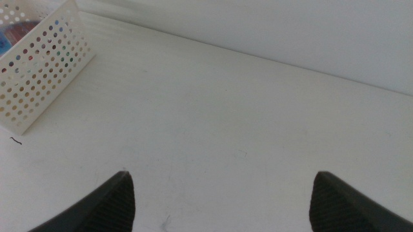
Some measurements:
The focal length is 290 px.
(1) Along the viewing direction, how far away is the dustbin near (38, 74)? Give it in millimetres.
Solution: 523mm.
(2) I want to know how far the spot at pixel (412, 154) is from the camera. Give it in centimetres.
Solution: 44.9cm.
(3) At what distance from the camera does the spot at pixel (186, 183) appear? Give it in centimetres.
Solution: 45.6cm.
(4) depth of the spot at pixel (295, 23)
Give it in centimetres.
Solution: 50.6cm.
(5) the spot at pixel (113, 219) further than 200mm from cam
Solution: No.
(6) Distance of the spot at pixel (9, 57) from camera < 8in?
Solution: No.
